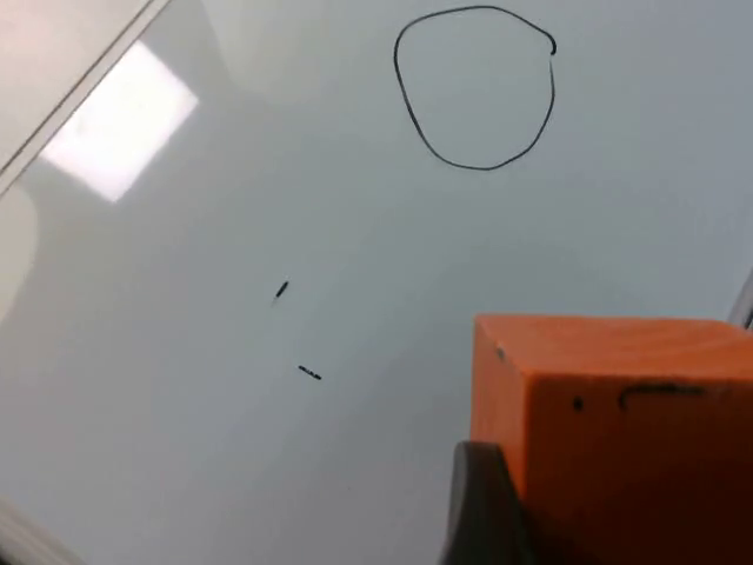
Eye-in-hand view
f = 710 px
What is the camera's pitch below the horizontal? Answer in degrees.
67
